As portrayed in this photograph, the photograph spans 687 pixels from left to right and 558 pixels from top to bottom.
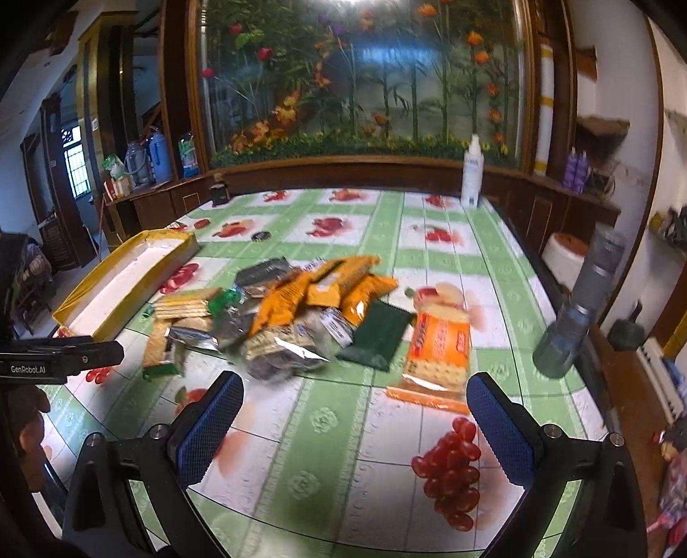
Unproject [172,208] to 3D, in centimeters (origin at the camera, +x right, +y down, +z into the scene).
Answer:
(-105.6, -45.0, 139.3)

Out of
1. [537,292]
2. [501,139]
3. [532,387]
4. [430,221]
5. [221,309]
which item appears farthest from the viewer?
[501,139]

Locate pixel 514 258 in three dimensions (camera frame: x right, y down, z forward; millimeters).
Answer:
(277, -37, 377)

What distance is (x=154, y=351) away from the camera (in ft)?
0.780

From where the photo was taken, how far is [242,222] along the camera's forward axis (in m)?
0.569

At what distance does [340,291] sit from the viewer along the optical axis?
0.278 meters

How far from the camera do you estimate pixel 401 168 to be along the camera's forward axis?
47.95 inches

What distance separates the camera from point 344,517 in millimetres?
129

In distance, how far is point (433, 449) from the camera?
16.7 cm

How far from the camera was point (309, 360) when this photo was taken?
215 millimetres

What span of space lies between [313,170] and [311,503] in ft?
4.485

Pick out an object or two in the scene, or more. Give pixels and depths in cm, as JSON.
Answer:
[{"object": "grey cylinder", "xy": [576, 310], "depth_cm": 16.7}, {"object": "white bottle", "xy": [472, 173], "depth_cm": 51.7}, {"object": "orange cracker pack", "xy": [439, 349], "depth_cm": 22.4}, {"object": "dark green pack", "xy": [377, 334], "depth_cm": 26.1}]

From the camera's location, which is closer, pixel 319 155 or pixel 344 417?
pixel 344 417

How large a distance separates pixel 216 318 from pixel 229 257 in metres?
0.196

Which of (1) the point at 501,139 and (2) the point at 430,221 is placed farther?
(1) the point at 501,139

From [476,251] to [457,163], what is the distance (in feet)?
3.185

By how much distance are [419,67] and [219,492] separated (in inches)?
60.74

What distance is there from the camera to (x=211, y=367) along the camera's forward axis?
9.61 inches
